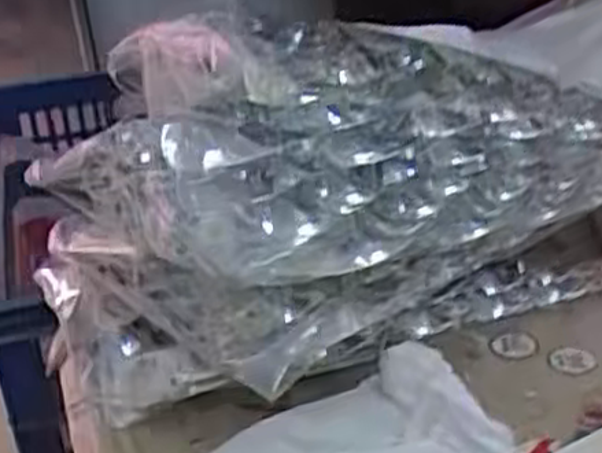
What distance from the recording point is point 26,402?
1.253m

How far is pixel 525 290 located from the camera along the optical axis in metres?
0.615

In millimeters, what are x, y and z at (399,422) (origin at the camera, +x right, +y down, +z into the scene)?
(49, 96, 505)

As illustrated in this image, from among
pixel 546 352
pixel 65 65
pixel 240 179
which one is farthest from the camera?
pixel 65 65

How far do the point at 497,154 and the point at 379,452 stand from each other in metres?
0.203

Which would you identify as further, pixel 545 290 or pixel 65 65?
pixel 65 65

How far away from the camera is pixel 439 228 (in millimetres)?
530

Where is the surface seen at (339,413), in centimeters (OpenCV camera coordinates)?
(2.0, 9.6, 52.7)

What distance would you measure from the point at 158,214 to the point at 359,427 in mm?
144

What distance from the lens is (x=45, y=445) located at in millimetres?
1295

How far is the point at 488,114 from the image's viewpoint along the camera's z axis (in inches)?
23.14

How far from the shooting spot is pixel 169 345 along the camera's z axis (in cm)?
56.0

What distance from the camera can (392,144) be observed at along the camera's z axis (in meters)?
0.582

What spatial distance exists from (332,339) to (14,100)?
1.636 metres

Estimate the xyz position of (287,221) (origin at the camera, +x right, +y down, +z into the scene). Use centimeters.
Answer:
(-0.7, -0.2, 49.8)

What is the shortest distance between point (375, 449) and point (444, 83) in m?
0.214

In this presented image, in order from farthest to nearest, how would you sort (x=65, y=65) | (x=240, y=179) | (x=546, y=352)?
(x=65, y=65) > (x=546, y=352) > (x=240, y=179)

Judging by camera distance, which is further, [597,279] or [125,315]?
[597,279]

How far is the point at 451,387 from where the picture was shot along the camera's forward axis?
502 millimetres

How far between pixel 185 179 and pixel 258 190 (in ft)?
0.129

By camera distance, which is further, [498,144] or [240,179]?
[498,144]

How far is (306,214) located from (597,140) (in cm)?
20.9

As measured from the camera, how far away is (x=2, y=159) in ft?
6.135
